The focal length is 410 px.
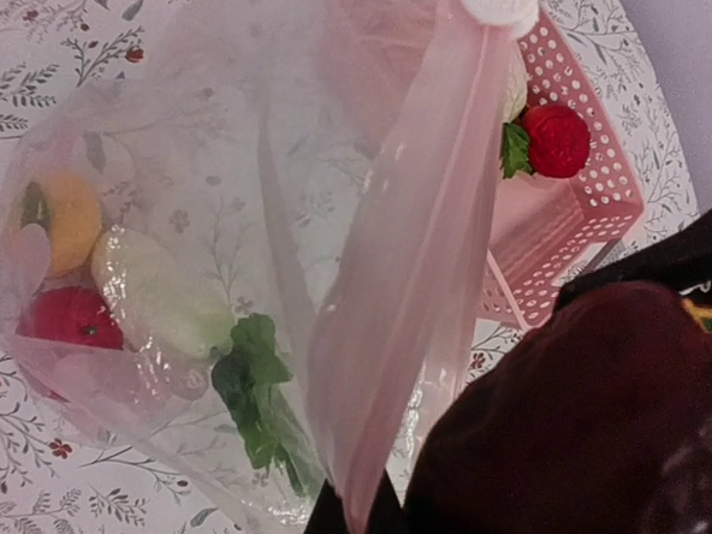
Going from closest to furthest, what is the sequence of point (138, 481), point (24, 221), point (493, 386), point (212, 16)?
point (493, 386) < point (24, 221) < point (138, 481) < point (212, 16)

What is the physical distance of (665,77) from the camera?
49.9 cm

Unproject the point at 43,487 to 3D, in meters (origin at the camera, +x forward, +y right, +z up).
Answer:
(0.233, -0.253, -0.181)

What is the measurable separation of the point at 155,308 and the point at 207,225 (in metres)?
0.070

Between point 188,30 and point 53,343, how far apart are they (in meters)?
0.270

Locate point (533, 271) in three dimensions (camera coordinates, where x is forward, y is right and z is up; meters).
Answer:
(0.360, 0.166, -0.004)

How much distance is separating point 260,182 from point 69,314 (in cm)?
16.9

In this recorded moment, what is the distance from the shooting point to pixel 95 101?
263 mm

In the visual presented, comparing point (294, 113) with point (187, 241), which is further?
point (294, 113)

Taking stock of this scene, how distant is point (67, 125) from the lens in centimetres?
25.3

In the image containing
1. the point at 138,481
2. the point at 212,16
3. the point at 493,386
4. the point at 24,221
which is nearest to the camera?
the point at 493,386

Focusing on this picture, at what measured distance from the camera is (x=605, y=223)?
1.170ft

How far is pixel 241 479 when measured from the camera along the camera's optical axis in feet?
0.907

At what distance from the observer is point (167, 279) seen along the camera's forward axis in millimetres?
261

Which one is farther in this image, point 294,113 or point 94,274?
point 294,113

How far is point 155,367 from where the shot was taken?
0.252 metres

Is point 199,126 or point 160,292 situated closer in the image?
point 160,292

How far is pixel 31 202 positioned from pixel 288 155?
20.2 cm

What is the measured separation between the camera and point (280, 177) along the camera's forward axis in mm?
299

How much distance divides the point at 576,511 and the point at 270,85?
1.086ft

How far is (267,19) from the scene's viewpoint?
307 mm

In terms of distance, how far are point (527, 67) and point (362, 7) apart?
18.2cm

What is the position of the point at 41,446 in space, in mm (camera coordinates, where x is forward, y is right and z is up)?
(237, -248, -144)
